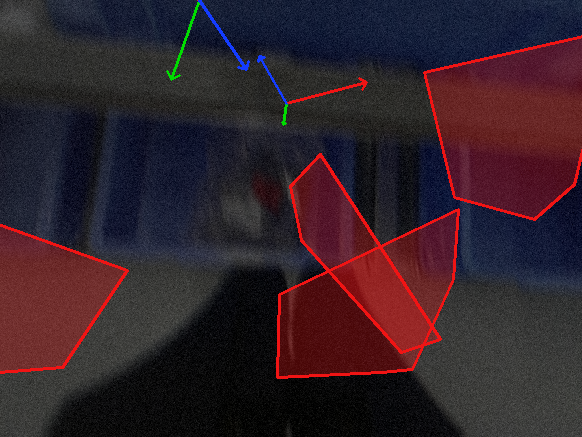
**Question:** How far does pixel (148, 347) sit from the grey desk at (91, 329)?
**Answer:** Roughly 4.6 inches

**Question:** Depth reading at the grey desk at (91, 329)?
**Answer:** Roughly 34.3 inches

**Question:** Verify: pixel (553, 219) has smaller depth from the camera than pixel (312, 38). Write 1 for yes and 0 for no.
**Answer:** 0

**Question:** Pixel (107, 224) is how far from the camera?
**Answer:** Roughly 26.8 inches

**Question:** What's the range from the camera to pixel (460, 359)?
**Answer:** Roughly 35.8 inches

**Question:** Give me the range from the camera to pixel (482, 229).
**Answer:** Roughly 34.1 inches

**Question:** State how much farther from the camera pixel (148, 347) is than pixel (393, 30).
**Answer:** Roughly 25.6 inches

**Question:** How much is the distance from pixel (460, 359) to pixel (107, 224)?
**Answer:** Roughly 28.4 inches

